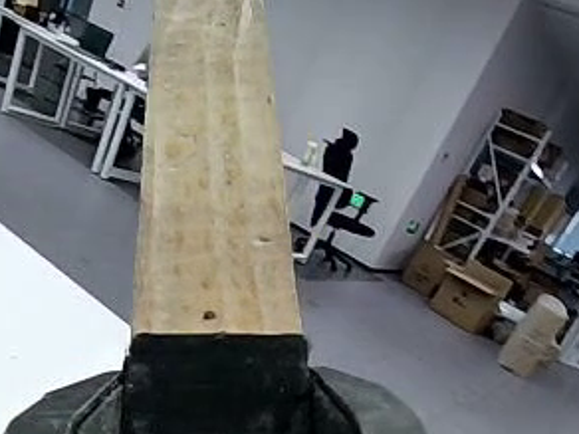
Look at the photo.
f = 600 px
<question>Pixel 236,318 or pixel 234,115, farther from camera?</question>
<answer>Pixel 234,115.</answer>
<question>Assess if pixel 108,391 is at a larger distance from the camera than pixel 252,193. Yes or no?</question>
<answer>No.</answer>
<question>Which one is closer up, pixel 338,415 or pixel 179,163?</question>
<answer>Pixel 338,415.</answer>
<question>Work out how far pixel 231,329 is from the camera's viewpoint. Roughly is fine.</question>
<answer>4 in.</answer>
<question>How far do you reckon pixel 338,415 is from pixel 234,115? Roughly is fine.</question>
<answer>3 in.</answer>
